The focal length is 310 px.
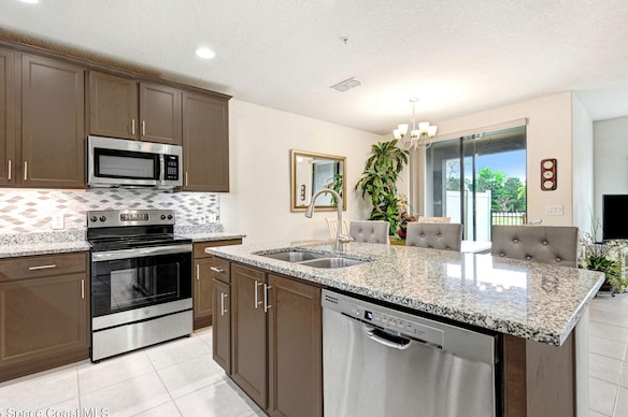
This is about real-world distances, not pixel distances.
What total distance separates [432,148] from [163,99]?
14.1 ft

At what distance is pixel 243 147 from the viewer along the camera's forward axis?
3.90 metres

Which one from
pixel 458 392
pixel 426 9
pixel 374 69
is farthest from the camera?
pixel 374 69

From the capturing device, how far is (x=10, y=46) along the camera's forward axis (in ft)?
7.38

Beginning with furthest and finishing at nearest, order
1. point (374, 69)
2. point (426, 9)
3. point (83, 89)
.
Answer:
point (374, 69), point (83, 89), point (426, 9)

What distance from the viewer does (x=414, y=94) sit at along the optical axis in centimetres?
372

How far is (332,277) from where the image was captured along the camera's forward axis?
1.32 m

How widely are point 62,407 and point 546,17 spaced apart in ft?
13.7

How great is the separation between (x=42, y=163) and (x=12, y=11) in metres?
1.06

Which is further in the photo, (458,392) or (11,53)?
(11,53)

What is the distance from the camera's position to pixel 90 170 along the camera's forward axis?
8.43 ft

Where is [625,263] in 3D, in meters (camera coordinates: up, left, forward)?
(-0.77, -4.34, 4.40)

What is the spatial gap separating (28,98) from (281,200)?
272 centimetres

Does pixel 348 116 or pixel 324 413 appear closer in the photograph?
pixel 324 413

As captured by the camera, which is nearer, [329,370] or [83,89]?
[329,370]

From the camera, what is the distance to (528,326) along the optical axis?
801 millimetres

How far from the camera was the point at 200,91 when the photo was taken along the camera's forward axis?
3.22 m

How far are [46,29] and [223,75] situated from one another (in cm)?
138

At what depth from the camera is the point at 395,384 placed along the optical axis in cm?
112

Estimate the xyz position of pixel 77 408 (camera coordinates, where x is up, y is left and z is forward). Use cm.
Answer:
(-125, 148, 191)

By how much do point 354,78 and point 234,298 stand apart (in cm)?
250

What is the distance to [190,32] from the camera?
7.72 feet

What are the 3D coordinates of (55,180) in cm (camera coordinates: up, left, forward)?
(23, 210, 245)
